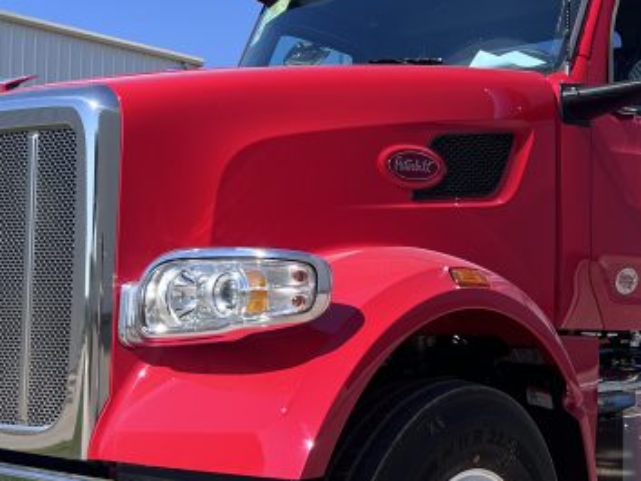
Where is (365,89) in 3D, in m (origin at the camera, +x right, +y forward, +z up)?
(0.13, 3.14, 0.43)

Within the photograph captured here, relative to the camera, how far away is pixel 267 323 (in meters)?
2.44

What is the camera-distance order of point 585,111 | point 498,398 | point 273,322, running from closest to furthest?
point 273,322 → point 498,398 → point 585,111

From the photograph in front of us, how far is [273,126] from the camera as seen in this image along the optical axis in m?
2.94

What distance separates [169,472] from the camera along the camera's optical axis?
2454 mm

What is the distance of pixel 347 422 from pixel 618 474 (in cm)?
144

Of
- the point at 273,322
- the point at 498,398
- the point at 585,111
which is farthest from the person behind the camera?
the point at 585,111

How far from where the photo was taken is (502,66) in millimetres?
3656

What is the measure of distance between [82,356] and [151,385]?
180mm

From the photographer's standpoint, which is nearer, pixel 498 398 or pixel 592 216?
pixel 498 398

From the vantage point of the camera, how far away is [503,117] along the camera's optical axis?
3.33 metres

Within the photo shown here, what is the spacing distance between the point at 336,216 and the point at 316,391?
688 mm

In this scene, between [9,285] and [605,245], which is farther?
[605,245]

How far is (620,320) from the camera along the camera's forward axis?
3.82 meters

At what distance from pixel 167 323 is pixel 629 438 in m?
1.86

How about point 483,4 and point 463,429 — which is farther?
point 483,4

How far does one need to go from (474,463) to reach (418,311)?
1.53ft

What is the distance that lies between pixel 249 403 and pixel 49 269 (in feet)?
2.15

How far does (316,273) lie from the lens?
245 centimetres

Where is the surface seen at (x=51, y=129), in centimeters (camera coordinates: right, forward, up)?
(-66, 280, 27)

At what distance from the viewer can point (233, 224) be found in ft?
9.25

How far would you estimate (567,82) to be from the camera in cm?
355

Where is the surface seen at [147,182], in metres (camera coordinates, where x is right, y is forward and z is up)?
(-0.42, 2.72, 0.14)
